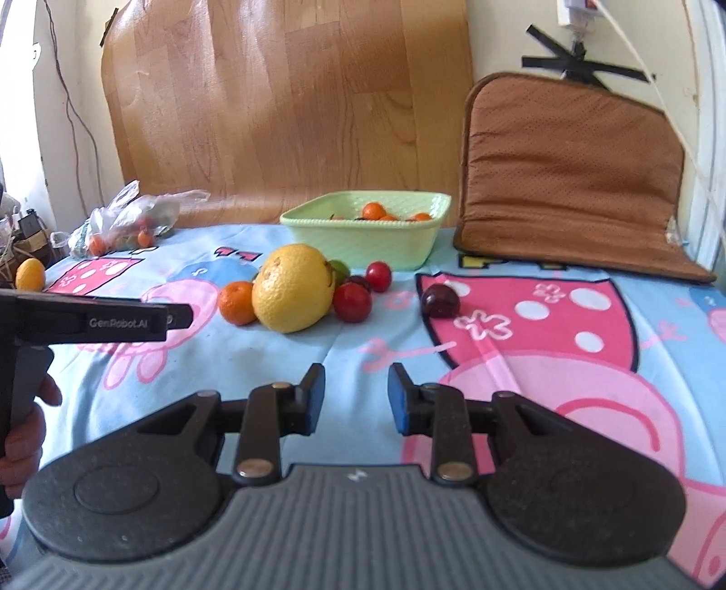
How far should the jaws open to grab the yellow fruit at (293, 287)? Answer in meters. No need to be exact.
Roughly 0.06 m.

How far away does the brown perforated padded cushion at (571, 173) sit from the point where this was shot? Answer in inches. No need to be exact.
About 15 in from the camera.

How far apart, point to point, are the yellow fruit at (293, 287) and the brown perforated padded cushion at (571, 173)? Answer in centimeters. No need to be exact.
Best guess: 42 cm.

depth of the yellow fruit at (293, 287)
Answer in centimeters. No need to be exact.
It's roughly 22 cm from the lens.

